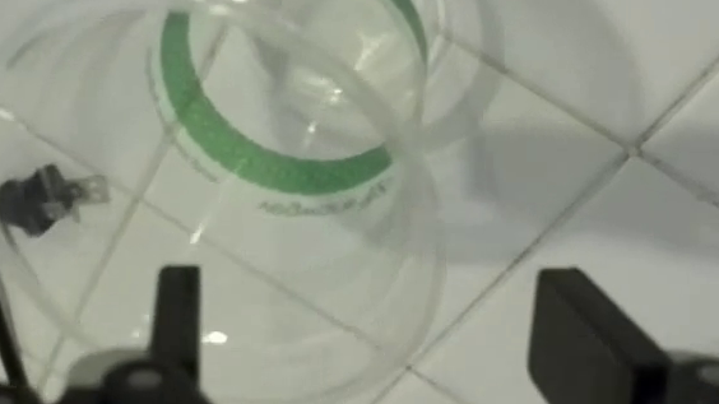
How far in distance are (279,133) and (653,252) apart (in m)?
0.110

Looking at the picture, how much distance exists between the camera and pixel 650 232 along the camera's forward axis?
274 millimetres

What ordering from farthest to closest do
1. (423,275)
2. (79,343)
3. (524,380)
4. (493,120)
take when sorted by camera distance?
(79,343)
(524,380)
(423,275)
(493,120)

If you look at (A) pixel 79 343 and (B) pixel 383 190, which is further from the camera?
(A) pixel 79 343

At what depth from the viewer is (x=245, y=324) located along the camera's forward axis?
30.3cm

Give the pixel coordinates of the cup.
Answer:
(263,161)

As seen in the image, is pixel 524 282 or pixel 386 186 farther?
pixel 524 282

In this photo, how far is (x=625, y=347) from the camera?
0.465 feet

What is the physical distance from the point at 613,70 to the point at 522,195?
45 mm

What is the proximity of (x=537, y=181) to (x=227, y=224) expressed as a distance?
3.78 inches

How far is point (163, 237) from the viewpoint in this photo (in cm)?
31.8

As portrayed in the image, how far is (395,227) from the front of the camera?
0.276 meters

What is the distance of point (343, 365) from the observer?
1.001 ft

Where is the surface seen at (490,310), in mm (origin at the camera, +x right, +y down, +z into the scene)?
(40, 34, 303)

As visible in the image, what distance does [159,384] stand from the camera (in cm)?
11.8

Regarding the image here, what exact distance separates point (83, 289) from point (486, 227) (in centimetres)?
15.5

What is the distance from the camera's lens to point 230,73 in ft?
0.895

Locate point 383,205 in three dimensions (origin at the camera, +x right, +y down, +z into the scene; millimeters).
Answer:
(6, 1, 272)
